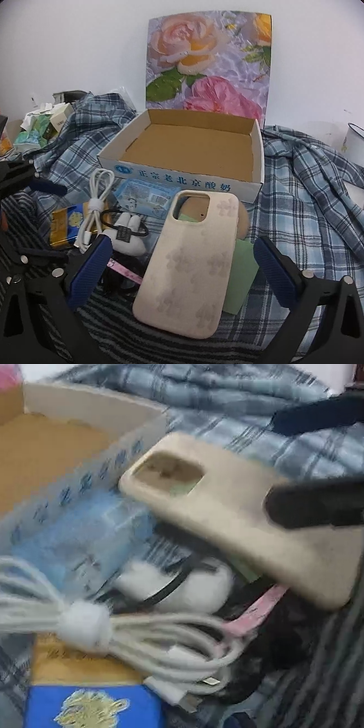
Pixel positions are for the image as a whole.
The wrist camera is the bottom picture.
(1) I'd like the distance from the camera to point (x=273, y=727).
A) 12 cm
B) 88 cm
C) 45 cm
D) 23 cm
Solution: A
(2) depth from camera for point (x=181, y=656)
A) 12 cm
B) 4 cm
C) 7 cm
Solution: A
(3) what is distance of point (x=171, y=616) to the camera
A) 27 cm
B) 13 cm
Solution: B
(4) So how far is point (x=181, y=656) from point (x=238, y=594)?
A) 5 cm
B) 11 cm
C) 45 cm
D) 22 cm
Solution: A
(5) How far does the camera sit from point (x=192, y=696)?
A) 6 cm
B) 11 cm
C) 20 cm
Solution: B
(6) Depth of point (x=183, y=672) from the viewer?
A) 6 cm
B) 11 cm
Solution: B
(7) Not the pixel distance, the real one: how far is point (x=167, y=516) from point (x=171, y=616)?
A) 7 cm
B) 34 cm
C) 74 cm
D) 16 cm
Solution: A
(8) What is the distance between the camera and point (x=238, y=594)?
A) 64 cm
B) 16 cm
C) 32 cm
D) 8 cm
Solution: B
